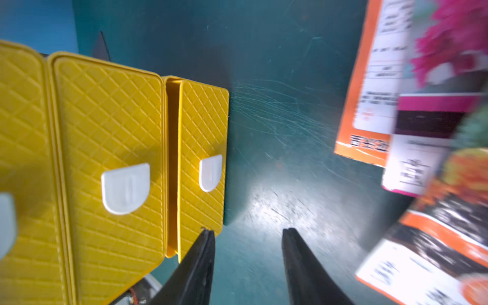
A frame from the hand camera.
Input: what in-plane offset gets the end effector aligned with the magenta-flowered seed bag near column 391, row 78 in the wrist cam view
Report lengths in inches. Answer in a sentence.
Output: Jog 4.2in right and 2.8in up.
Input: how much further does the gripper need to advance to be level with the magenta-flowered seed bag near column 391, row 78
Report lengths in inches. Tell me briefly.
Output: 3.0in or so.
